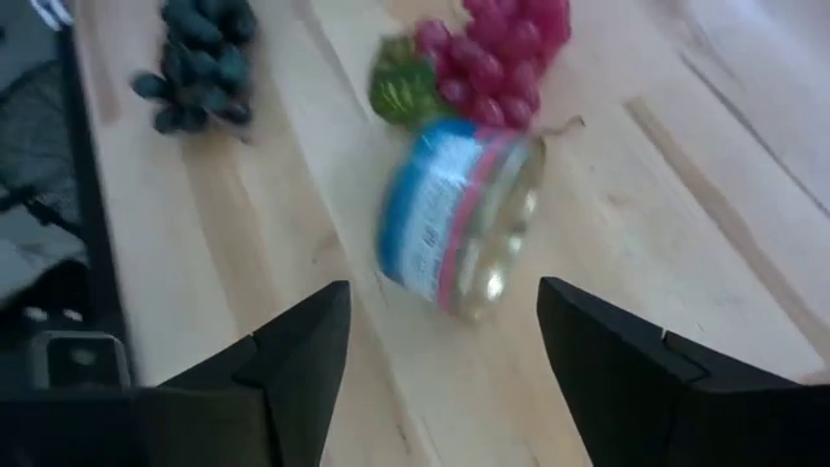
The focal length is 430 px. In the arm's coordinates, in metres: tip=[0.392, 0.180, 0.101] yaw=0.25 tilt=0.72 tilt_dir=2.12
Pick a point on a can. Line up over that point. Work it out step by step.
Can: pixel (457, 234)
Where the gripper would land: (490, 334)
Gap right in the picture: about -0.004 m
Gap up in the picture: about 0.029 m
Picture right, in the arm's axes = (cos(yaw), sin(yaw)) = (cos(0.25), sin(0.25)) = (0.969, 0.247)
Picture up, in the arm's axes = (-sin(yaw), cos(yaw)) = (-0.247, 0.969)
Move = gap right * picture right + gap up * picture up = -0.004 * (0.969, 0.247) + 0.029 * (-0.247, 0.969) = (-0.011, 0.027) m
New position = tip + move = (0.392, 0.180) + (-0.011, 0.027) = (0.381, 0.207) m
Length of the move = sqrt((-0.011)^2 + 0.027^2) = 0.029 m
Lined up before moving (within 0.02 m)? 0.029 >= 0.02, so no
